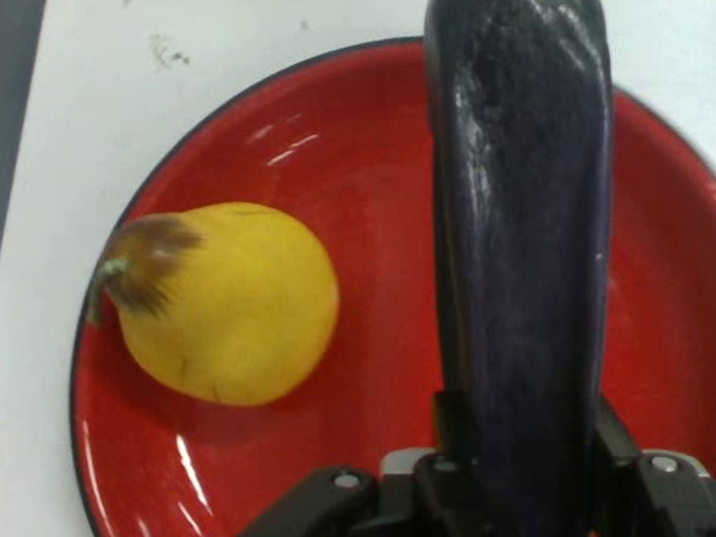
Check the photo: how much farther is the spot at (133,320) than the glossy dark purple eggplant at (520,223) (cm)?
approx. 13cm

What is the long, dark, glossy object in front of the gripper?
It is a dark purple eggplant.

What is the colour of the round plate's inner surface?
Red

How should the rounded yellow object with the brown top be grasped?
It should be grasped gently around its rounded body, avoiding the narrow stem.

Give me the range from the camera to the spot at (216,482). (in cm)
approx. 34cm

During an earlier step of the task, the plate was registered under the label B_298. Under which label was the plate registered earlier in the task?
B_298

